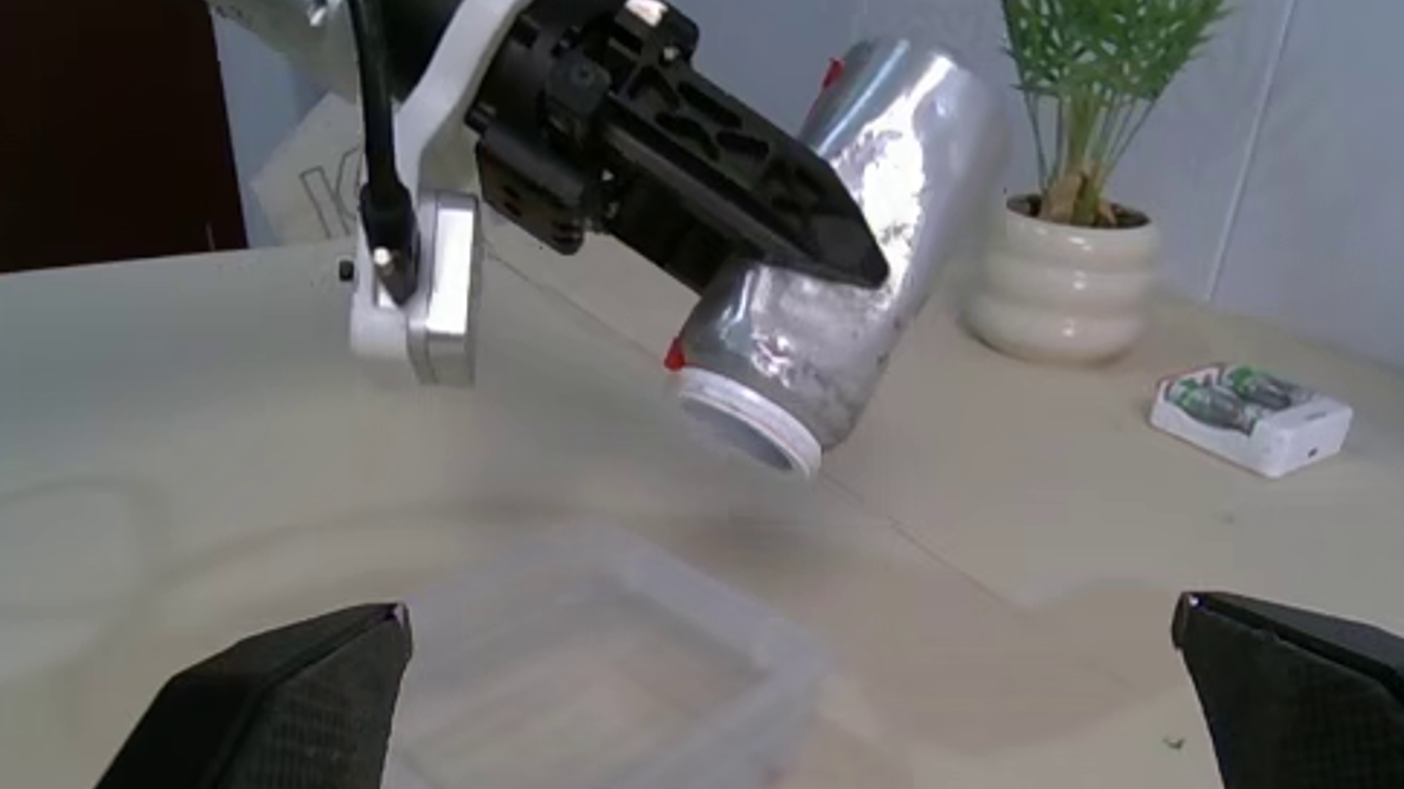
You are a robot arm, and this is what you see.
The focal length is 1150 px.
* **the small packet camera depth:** 548 millimetres
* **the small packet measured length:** 91 millimetres
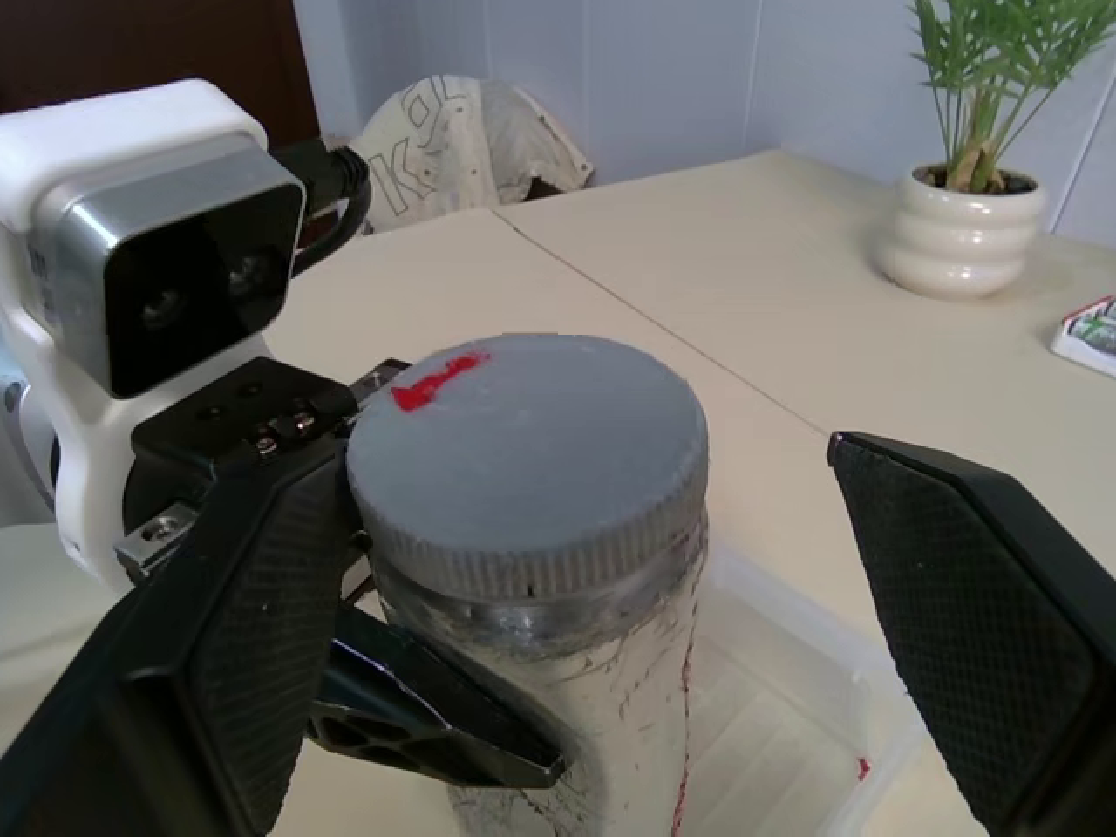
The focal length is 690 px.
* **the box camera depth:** 245 millimetres
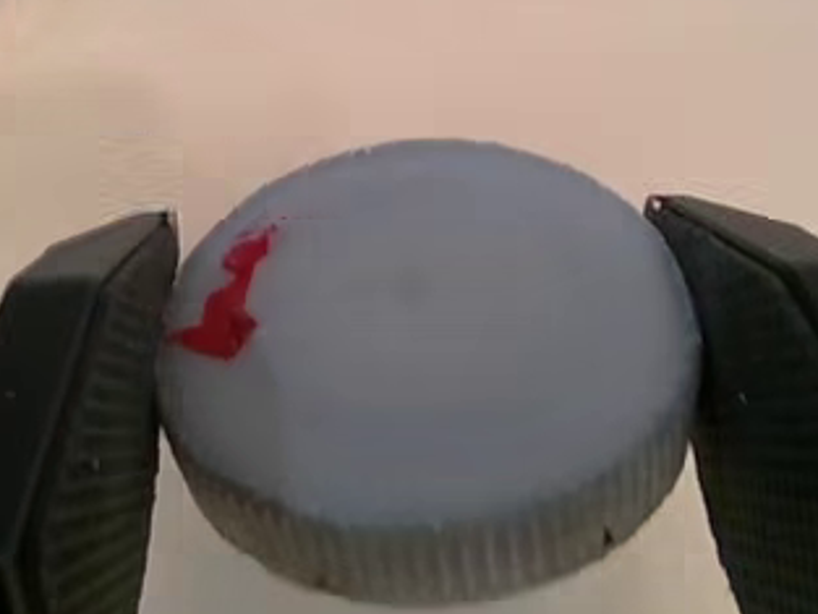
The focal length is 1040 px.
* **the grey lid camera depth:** 83 millimetres
